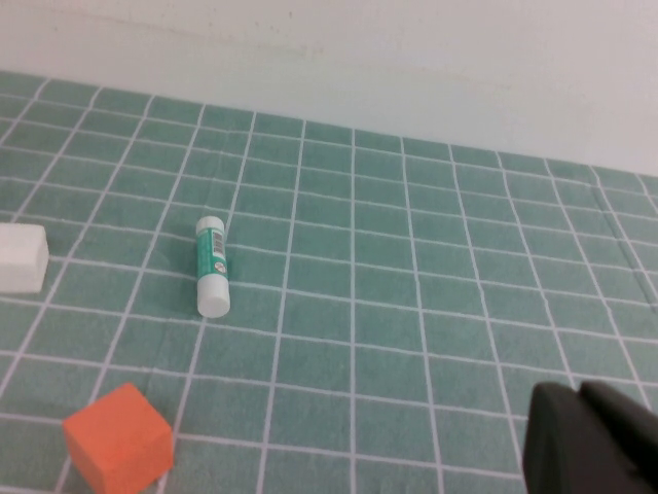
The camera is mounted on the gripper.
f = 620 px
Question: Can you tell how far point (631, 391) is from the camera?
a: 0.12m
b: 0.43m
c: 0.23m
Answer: b: 0.43m

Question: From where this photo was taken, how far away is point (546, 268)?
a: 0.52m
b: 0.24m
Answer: a: 0.52m

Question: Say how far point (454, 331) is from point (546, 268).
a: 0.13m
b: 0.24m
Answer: a: 0.13m

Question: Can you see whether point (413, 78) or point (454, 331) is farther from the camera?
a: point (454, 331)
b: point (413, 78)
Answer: b: point (413, 78)

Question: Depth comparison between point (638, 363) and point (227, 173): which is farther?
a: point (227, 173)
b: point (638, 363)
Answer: a: point (227, 173)

